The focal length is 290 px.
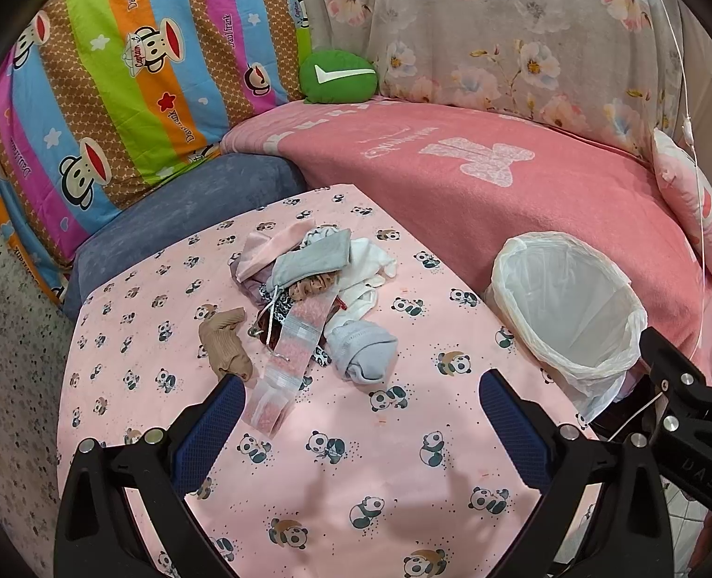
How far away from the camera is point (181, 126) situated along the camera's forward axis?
742mm

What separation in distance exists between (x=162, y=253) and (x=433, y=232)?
555 mm

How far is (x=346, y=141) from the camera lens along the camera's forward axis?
646 millimetres

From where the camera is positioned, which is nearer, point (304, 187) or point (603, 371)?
point (603, 371)

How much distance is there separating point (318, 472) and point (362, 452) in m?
0.04

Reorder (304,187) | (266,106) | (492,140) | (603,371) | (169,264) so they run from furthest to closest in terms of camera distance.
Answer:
(266,106) → (304,187) → (492,140) → (169,264) → (603,371)

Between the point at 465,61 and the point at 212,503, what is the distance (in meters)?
1.30

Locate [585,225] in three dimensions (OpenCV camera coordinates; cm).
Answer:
(37.7, -10.7, 35.2)

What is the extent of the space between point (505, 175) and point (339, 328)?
444mm

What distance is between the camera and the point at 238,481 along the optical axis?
0.20m

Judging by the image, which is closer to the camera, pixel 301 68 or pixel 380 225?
pixel 380 225

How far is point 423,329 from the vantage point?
0.31 m

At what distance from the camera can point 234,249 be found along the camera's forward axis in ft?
1.47

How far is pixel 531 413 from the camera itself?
0.07 metres

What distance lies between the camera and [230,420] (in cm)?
9.5

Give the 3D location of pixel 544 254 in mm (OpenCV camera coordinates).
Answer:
(302, -56, 387)

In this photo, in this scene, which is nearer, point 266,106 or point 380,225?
point 380,225

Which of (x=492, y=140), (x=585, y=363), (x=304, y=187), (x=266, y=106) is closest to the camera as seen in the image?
(x=585, y=363)

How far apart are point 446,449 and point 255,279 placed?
0.29m

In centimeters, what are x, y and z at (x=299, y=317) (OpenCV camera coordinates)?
(-5.8, 2.9, 28.6)

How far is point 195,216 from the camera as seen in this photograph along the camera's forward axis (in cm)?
62.6

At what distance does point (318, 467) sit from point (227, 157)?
1029mm

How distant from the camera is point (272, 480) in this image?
0.21 meters
